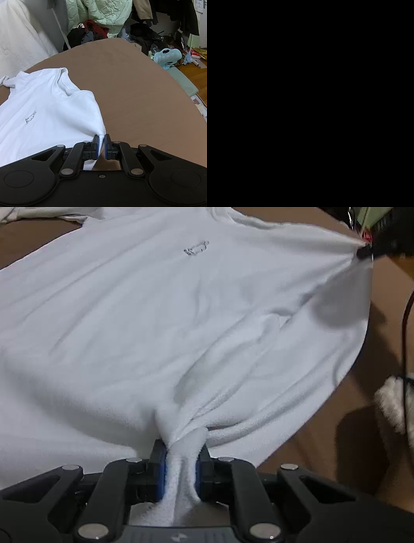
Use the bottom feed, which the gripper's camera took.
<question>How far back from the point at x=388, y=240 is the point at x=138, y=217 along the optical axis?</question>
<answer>Approx. 216 millimetres.</answer>
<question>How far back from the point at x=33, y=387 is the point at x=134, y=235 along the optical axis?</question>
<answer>Approx. 180 millimetres.</answer>
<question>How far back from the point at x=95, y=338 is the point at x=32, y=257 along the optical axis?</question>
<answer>Approx. 97 millimetres.</answer>
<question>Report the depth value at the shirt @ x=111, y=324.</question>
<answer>Approx. 301 millimetres.</answer>
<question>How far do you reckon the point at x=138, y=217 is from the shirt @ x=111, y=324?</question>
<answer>Approx. 277 millimetres.</answer>
